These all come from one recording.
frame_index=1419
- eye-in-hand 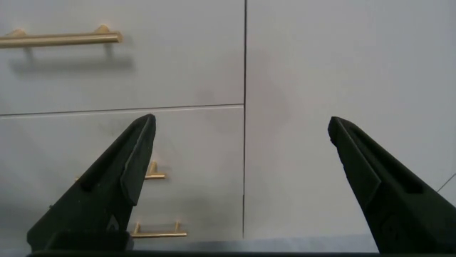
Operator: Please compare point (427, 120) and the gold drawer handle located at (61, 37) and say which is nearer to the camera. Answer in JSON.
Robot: {"result": "gold drawer handle located at (61, 37)"}
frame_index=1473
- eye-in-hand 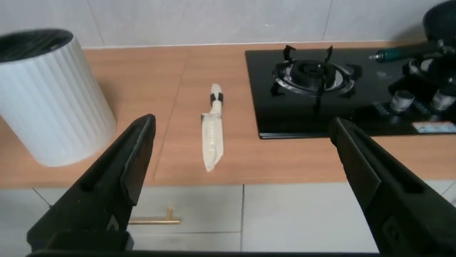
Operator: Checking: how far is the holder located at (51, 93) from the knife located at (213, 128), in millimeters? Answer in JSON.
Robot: {"result_mm": 266}
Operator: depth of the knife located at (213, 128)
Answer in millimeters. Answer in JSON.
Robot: {"result_mm": 458}
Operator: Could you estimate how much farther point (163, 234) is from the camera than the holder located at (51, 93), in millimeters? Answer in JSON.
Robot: {"result_mm": 208}
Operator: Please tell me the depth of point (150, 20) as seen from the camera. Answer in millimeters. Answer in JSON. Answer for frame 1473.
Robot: {"result_mm": 770}
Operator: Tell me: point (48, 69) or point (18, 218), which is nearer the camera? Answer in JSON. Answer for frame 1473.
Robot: {"result": "point (48, 69)"}
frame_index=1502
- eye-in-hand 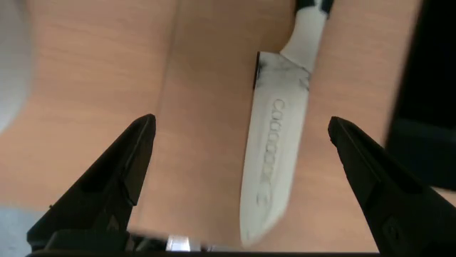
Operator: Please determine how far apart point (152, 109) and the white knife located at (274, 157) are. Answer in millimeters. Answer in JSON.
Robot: {"result_mm": 113}
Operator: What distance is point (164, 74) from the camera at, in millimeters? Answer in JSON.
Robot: {"result_mm": 201}
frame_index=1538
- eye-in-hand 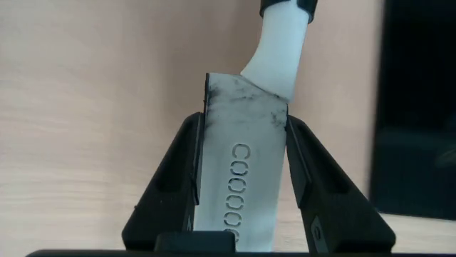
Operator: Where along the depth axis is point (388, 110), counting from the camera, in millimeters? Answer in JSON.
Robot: {"result_mm": 210}
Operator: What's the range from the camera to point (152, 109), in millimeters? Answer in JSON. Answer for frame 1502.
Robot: {"result_mm": 201}
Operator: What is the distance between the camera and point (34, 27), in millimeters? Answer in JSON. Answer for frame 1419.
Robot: {"result_mm": 220}
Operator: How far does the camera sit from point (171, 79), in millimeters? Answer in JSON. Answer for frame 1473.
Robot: {"result_mm": 635}
